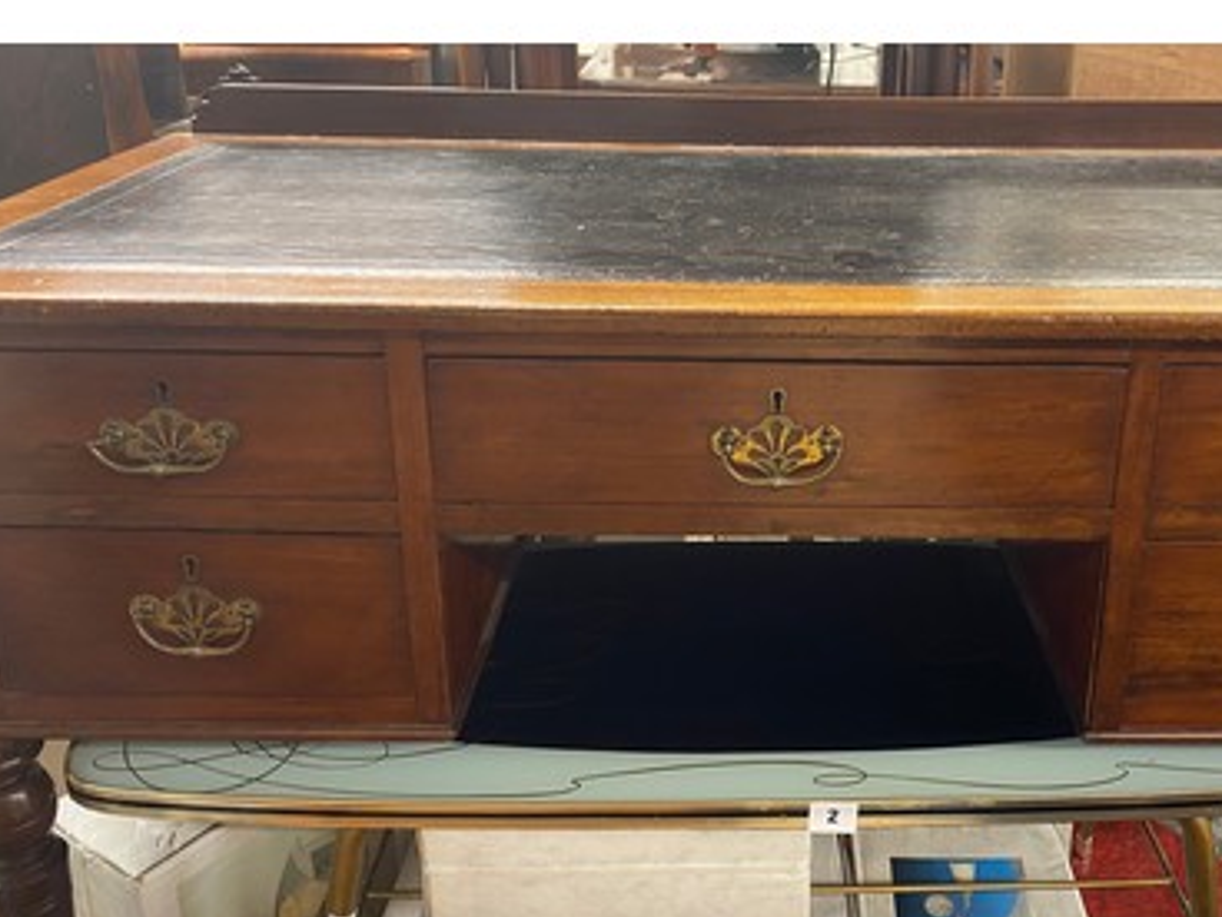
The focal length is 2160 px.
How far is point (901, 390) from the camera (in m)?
1.502
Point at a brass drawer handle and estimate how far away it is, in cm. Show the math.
Pixel: (164, 443)
Endpoints: (87, 446), (237, 440)
Apparent span = sqrt((237 - 87)**2 + (446 - 440)**2) = 150 px
Real span ~ 10.4 cm
Distance = focal length * real span / apparent span = 2160 * 10.4 / 150 = 149.8 cm
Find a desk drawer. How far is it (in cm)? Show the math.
Pixel: (775, 433)
Endpoints: (436, 433), (1114, 440)
Apparent span = sqrt((1114 - 436)**2 + (440 - 433)**2) = 678 px
Real span ~ 47.4 cm
Distance = focal length * real span / apparent span = 2160 * 47.4 / 678 = 151.0 cm
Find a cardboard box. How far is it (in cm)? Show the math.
Pixel: (615, 888)
Endpoints: (423, 888), (805, 885)
Apparent span = sqrt((805 - 423)**2 + (888 - 885)**2) = 382 px
Real span ~ 32.5 cm
Distance = focal length * real span / apparent span = 2160 * 32.5 / 382 = 183.8 cm
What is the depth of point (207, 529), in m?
1.537
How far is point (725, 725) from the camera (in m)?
1.667
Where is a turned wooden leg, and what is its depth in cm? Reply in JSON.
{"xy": [24, 875], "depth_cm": 168.0}
